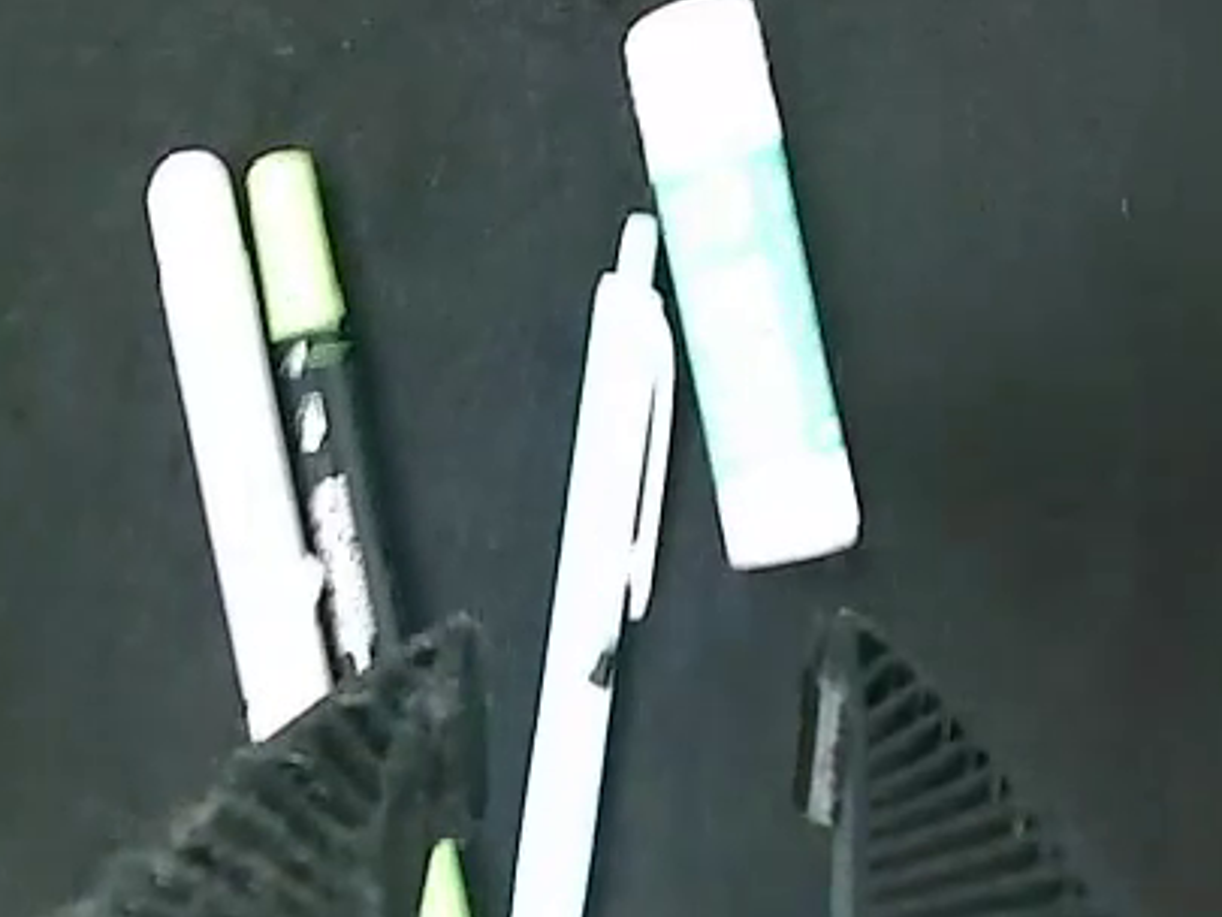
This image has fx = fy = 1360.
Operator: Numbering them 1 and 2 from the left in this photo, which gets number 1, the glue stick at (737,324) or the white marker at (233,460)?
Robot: the white marker
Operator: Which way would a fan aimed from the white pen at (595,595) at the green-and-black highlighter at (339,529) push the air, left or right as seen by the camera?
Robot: left
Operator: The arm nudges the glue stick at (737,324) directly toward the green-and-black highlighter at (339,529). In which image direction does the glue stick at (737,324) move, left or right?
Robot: left
